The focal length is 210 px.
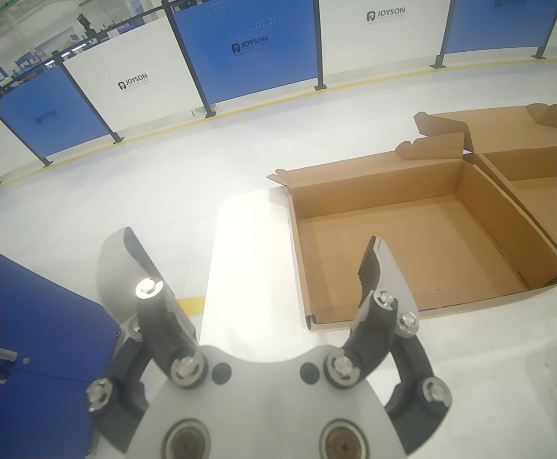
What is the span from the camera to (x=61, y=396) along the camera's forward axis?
0.754 metres

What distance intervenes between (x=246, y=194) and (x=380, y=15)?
10.072 ft

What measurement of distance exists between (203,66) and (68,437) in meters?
3.461

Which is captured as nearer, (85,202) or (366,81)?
(85,202)

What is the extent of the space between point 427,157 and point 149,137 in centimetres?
349.2

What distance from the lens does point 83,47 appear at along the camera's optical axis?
7.513 feet

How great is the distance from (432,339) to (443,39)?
3667 millimetres

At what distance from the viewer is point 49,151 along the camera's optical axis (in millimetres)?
3281

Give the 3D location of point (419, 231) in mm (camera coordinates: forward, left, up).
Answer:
(346, -253, -3)

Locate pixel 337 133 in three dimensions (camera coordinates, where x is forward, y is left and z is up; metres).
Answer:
(1.947, -0.633, 0.908)

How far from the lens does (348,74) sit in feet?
8.715

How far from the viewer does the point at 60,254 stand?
1.693 meters

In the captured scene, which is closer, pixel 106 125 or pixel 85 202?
pixel 85 202

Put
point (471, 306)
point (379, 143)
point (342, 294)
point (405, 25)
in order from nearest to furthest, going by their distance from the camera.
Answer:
point (471, 306) < point (342, 294) < point (379, 143) < point (405, 25)

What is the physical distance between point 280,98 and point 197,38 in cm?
120.3

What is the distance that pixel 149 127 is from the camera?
3.189 m

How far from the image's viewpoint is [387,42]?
2.329 m

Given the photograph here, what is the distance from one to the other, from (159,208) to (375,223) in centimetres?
185.6

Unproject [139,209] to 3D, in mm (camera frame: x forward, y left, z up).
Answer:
(1863, 1193, 181)

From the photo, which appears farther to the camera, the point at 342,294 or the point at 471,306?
the point at 342,294

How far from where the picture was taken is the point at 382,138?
1.756m

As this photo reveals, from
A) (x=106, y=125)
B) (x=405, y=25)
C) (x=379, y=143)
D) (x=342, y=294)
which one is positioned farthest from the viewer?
(x=106, y=125)

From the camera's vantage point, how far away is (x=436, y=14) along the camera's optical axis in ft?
6.647
